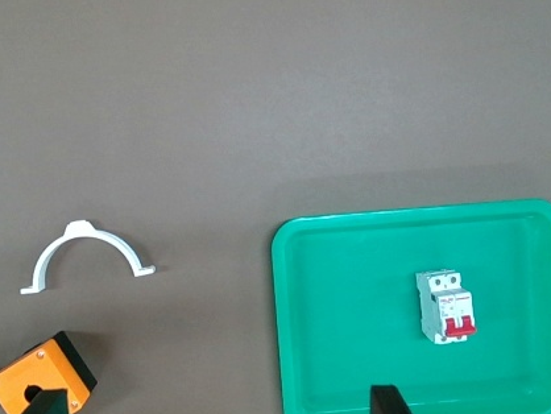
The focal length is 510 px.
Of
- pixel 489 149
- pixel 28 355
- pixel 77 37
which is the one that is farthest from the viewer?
pixel 489 149

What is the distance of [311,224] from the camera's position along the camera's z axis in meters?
0.57

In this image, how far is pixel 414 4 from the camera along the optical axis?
0.58 m

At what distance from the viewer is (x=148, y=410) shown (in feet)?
1.96

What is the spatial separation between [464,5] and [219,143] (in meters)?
0.32

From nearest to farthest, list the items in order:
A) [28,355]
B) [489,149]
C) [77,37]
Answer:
[28,355] → [77,37] → [489,149]

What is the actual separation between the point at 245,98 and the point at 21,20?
264 millimetres

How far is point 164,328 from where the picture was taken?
1.937 feet

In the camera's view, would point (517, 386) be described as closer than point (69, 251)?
No

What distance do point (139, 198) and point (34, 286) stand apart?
0.15 meters

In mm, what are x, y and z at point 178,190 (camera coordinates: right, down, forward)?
(-111, -19, 580)

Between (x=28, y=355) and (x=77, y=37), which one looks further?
(x=77, y=37)

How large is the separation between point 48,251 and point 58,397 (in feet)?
1.51

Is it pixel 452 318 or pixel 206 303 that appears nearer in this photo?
pixel 452 318

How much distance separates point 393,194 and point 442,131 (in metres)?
0.09

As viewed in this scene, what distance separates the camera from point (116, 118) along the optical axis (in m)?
0.57

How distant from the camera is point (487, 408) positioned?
607 millimetres

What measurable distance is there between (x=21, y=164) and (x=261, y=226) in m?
0.28

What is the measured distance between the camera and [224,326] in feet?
1.95

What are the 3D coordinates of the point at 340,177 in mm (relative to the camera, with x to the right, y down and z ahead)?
(74, -34, 591)

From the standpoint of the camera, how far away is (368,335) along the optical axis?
0.61 meters

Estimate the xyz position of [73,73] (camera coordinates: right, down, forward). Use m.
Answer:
(-0.228, -0.150, 0.563)

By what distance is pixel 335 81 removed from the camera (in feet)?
1.91
